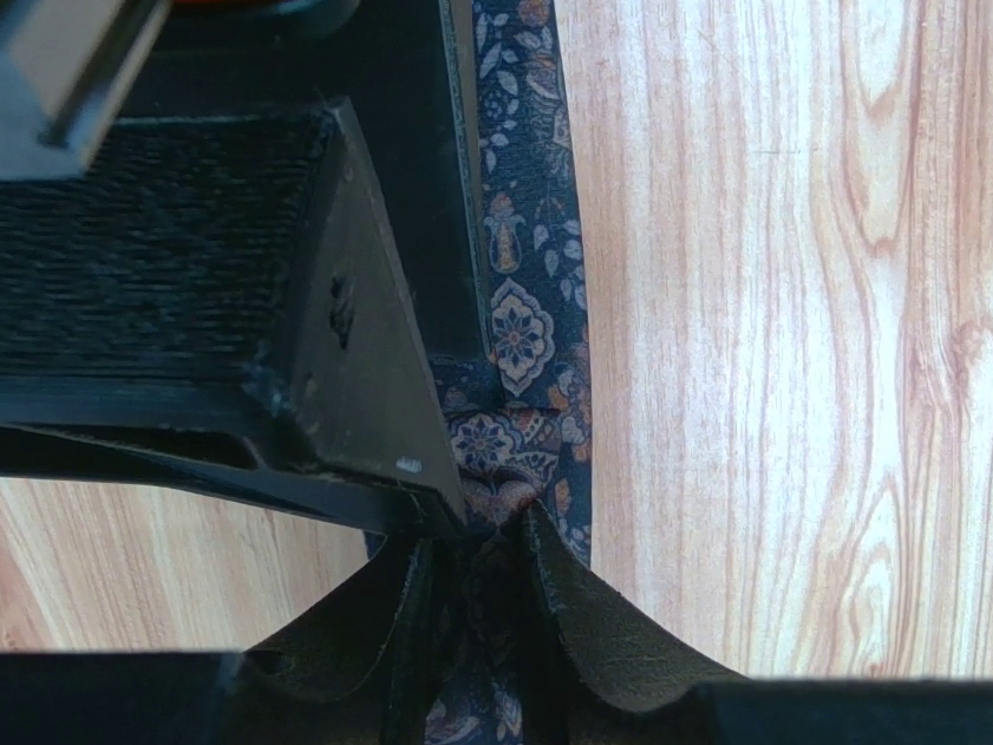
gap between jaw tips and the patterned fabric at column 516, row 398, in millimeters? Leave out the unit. 25
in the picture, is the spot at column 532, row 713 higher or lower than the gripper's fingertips lower
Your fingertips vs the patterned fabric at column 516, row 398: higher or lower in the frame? lower
